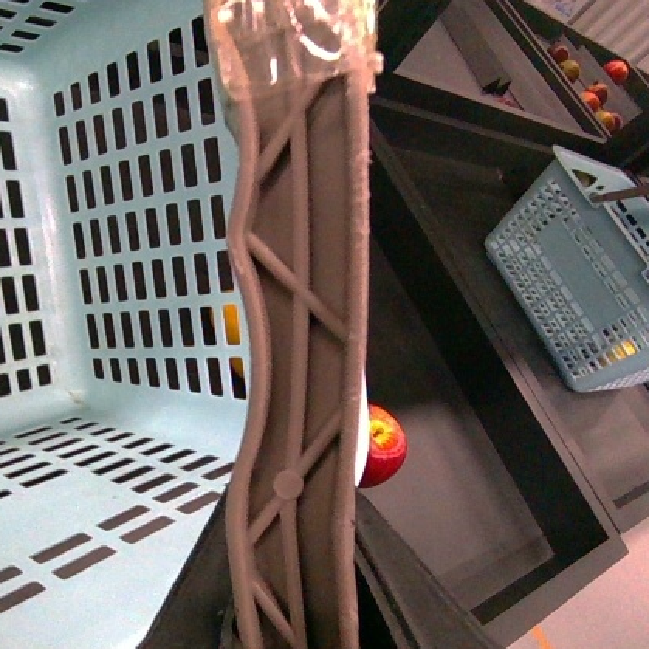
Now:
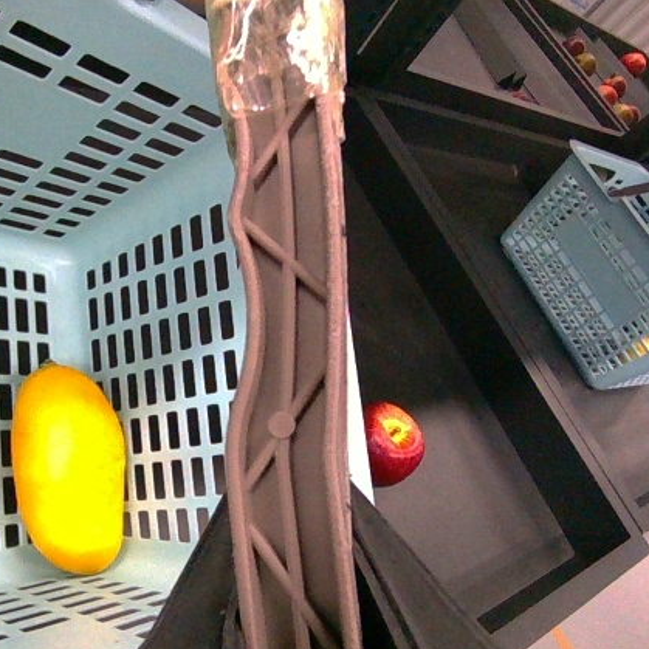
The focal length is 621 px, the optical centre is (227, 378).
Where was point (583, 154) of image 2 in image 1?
[565, 159]
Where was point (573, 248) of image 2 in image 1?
[555, 252]
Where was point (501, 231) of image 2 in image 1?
[484, 234]
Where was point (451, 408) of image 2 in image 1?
[434, 409]
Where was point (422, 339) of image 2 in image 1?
[406, 341]
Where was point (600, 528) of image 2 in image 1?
[579, 529]
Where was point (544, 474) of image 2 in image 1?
[525, 475]
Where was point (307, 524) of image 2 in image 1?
moved
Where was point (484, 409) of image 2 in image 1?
[466, 411]
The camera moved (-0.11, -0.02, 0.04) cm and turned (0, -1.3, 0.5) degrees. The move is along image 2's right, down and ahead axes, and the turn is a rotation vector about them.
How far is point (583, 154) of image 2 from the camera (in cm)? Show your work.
Match in image 1: (565, 159)
Lens distortion: small
Without the rotation = (565, 159) rotated by (0, 1.3, -0.5) degrees = (582, 153)
Parallax in x = 582 − 583 = -1 px, too small to triangulate
Depth by eye ≈ 94.5 cm
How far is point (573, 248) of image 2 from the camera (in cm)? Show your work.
Match in image 1: (555, 252)
Lens distortion: small
Without the rotation = (555, 252) rotated by (0, 1.3, -0.5) degrees = (572, 247)
Parallax in x = 572 − 573 = -1 px, too small to triangulate
Depth by eye ≈ 95.5 cm
